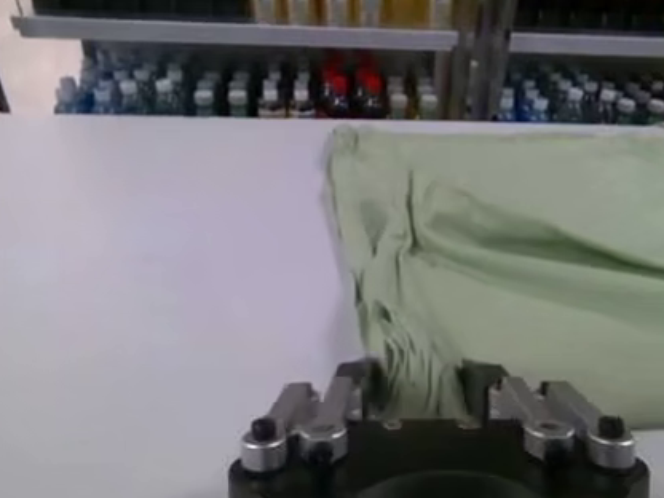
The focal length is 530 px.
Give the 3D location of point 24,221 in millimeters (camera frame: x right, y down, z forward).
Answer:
(-187, -17, 343)

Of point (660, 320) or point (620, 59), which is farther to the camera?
point (620, 59)

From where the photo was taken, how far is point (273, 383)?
236 mm

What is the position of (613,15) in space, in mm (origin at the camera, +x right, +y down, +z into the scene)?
(617, -512, 1083)

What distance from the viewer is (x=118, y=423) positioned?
222 mm

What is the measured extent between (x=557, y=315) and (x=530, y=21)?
103.1cm

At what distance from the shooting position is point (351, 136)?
1.429 feet

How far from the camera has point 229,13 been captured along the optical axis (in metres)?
1.09

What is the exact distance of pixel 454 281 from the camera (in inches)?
11.35

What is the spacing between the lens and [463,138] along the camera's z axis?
1.461ft

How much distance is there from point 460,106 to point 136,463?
106.3cm

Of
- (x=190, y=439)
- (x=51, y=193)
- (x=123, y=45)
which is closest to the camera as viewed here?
(x=190, y=439)

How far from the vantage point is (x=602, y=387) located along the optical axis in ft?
0.80

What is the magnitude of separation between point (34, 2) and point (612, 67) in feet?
4.45

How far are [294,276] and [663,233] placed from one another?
0.809 feet

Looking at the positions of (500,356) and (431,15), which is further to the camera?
(431,15)

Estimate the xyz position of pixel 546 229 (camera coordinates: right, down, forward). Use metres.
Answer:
(0.135, -0.012, 0.317)

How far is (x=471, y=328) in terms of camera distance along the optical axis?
0.885ft

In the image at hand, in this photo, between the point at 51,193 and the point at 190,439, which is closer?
the point at 190,439

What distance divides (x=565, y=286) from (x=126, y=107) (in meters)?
1.11

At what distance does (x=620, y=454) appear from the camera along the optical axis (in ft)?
0.49

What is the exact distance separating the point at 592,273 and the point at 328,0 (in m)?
0.94

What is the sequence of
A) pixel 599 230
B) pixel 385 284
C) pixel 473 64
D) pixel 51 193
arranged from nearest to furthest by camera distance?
pixel 385 284 < pixel 599 230 < pixel 51 193 < pixel 473 64
